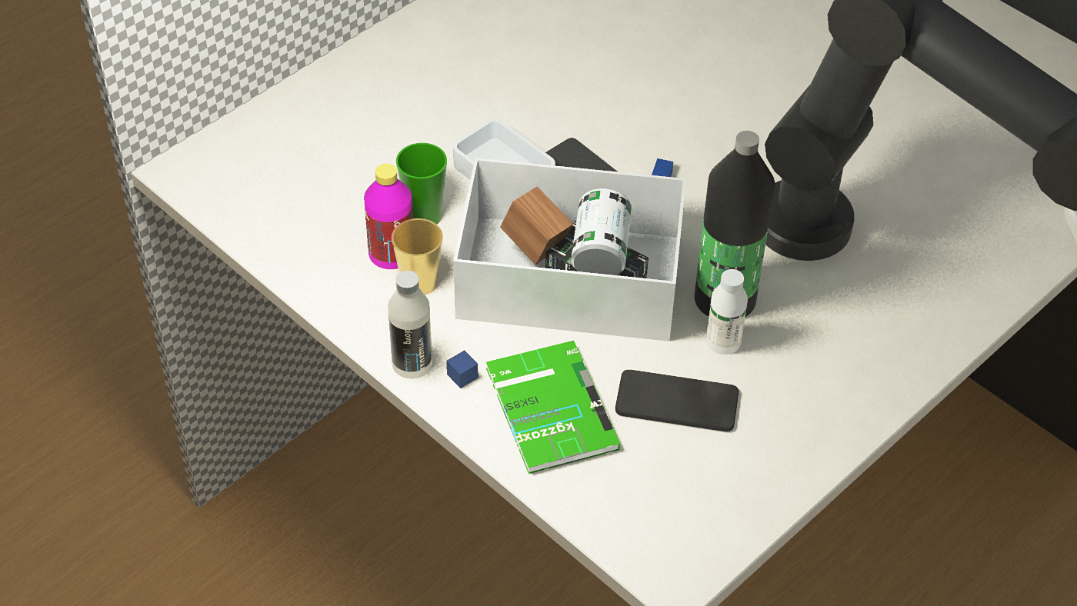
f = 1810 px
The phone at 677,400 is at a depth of 8.0 ft.
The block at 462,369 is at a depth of 8.0 ft.
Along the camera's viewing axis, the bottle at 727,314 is 8.0 ft out.
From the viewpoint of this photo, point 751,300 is 8.3 ft away.
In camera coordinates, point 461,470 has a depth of 11.3 ft.
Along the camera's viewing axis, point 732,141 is 9.1 ft out.
